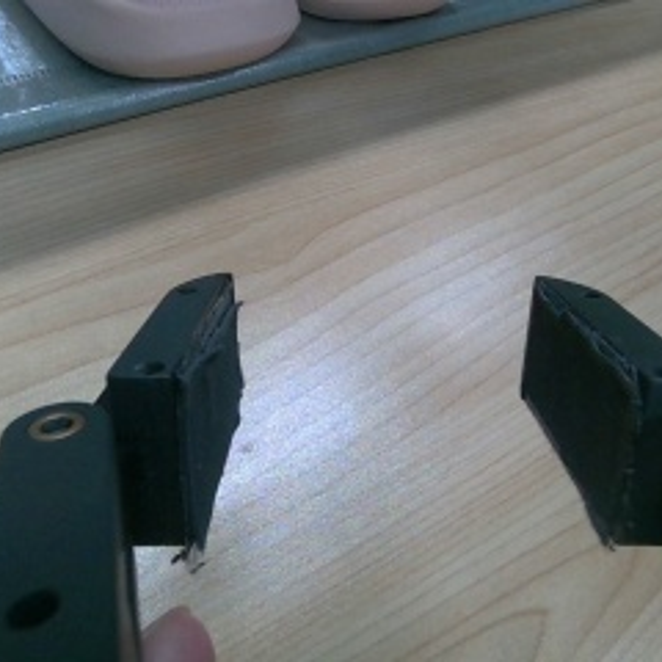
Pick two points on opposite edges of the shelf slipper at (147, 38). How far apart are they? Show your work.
True size ≈ 7.6 cm
Edge pixels: (59, 38), (285, 38)
Apparent size = 285 - 59 = 226 px
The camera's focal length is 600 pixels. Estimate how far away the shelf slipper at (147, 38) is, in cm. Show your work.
Depth = focal length × true size / apparent size = 600 × 7.6 / 226 = 20.2 cm
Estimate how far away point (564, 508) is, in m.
0.17
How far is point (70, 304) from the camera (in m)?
0.17
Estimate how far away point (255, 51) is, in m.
0.21
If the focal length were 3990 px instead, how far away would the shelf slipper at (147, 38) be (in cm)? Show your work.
Depth = focal length × true size / apparent size = 3990 × 7.6 / 226 = 134.2 cm
